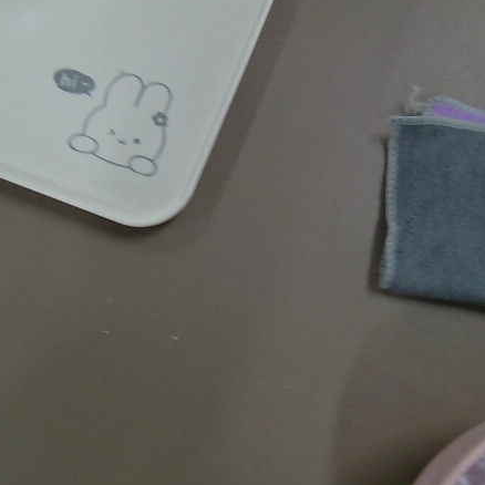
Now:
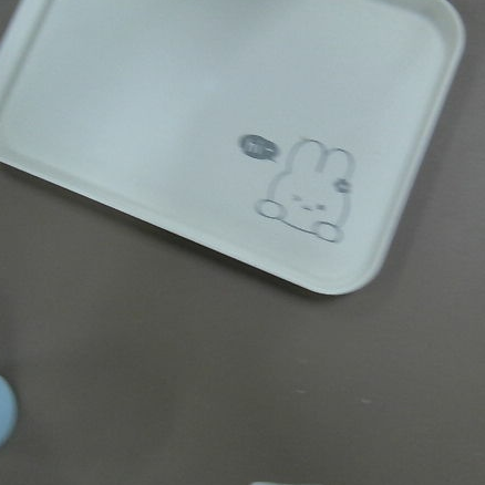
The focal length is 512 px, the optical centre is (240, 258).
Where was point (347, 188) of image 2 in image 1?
[164, 122]
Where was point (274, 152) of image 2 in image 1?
[90, 86]
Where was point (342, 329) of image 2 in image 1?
[155, 264]
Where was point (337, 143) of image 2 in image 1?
[156, 77]
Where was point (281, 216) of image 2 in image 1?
[94, 150]
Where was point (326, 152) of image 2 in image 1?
[144, 86]
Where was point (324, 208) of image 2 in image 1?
[140, 142]
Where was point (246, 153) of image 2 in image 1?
[60, 87]
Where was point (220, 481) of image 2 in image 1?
[18, 432]
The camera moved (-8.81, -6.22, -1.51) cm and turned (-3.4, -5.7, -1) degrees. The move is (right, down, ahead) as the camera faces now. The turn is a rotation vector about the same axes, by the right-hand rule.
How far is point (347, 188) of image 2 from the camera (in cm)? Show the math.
Match in image 1: (164, 122)
Lens distortion: small
Without the rotation = (164, 122) rotated by (3.4, 5.7, 1) degrees = (217, 89)
Parallax in x = 217 − 347 = -130 px
Pixels from centre = 217 − 240 = -23 px
Depth = (focal length × move right − pixels from centre × move ahead) / parallax = (512 × (-8.81) − (-23) × (-1.51)) / (-130) = (-4510.72 − 34.73) / (-130) = -4545.45 / (-130) = 35.0 cm
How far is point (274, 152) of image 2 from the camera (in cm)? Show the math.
Match in image 1: (90, 86)
Lens distortion: small
Without the rotation = (90, 86) rotated by (3.4, 5.7, 1) degrees = (145, 54)
Parallax in x = 145 − 274 = -129 px
Pixels from centre = 145 − 240 = -95 px
Depth = (focal length × move right − pixels from centre × move ahead) / parallax = (512 × (-8.81) − (-95) × (-1.51)) / (-129) = (-4510.72 − 143.45) / (-129) = -4654.17 / (-129) = 36.1 cm
